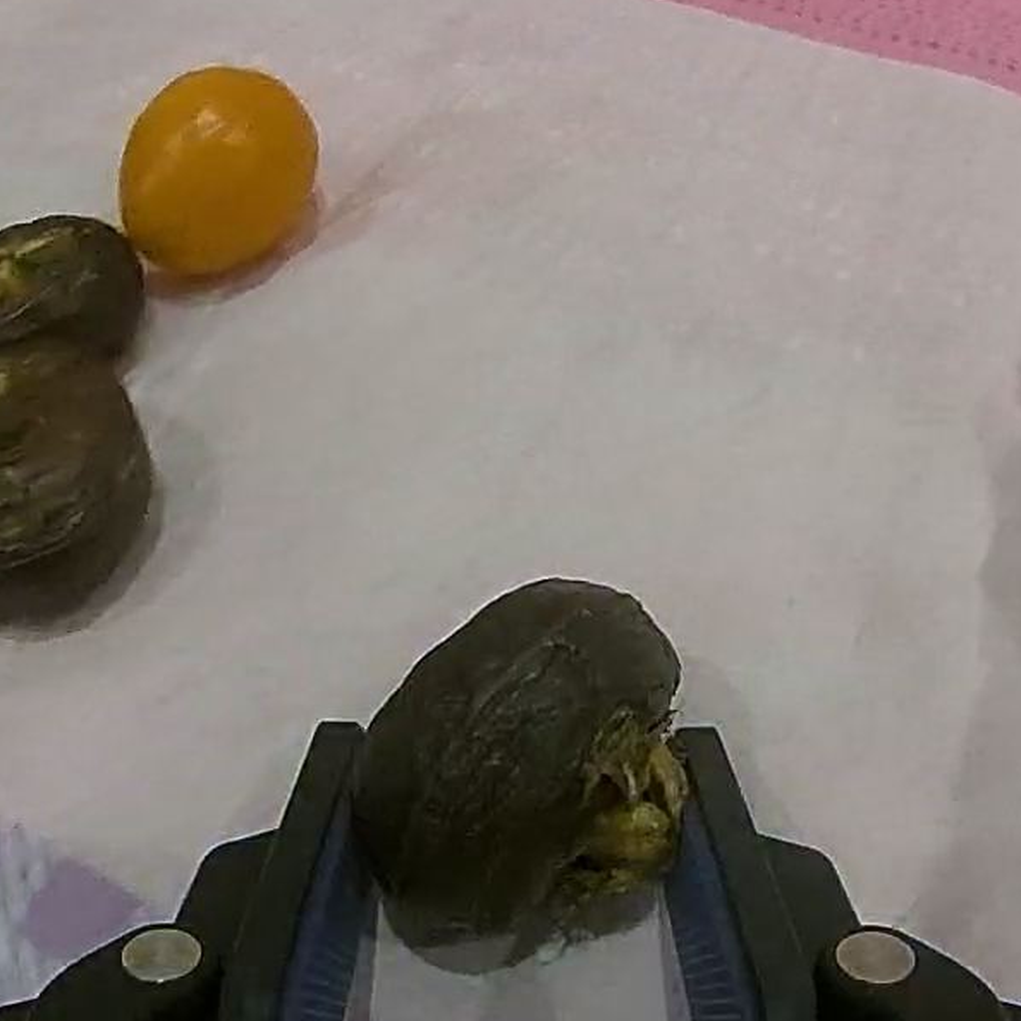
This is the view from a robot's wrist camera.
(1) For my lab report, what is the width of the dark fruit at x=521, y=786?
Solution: About 0.031 meters across.
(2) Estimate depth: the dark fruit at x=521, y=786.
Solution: It's 0.097 meters away.
